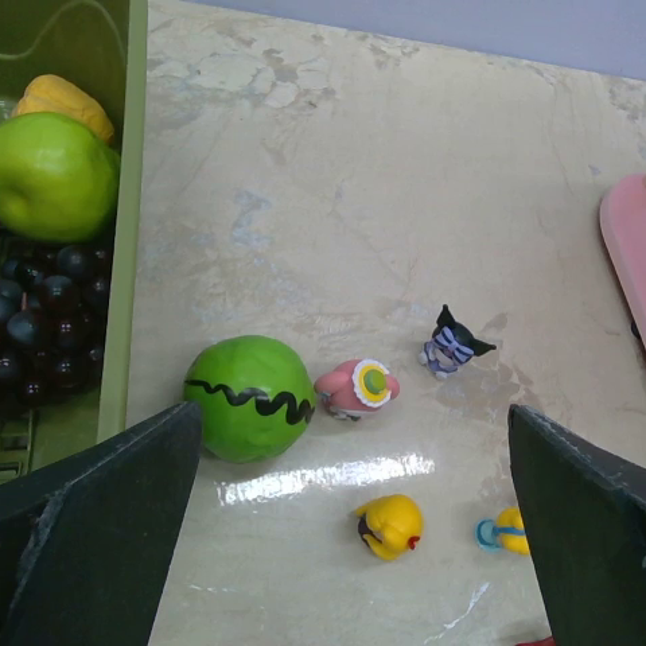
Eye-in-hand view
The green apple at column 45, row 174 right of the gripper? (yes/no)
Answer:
no
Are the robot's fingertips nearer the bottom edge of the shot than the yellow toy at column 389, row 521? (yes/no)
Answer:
No.
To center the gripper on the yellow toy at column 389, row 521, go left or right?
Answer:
Right, no doubt.
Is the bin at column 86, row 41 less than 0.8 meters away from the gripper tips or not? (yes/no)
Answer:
yes
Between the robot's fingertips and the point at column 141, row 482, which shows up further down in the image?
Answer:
In the image, the point at column 141, row 482 appears further down.
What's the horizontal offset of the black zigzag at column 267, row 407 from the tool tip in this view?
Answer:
Should be 5.7 centimeters left.
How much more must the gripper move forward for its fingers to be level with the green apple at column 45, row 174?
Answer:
16.2 centimeters.
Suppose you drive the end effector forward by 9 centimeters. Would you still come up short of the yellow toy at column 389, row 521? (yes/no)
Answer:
no
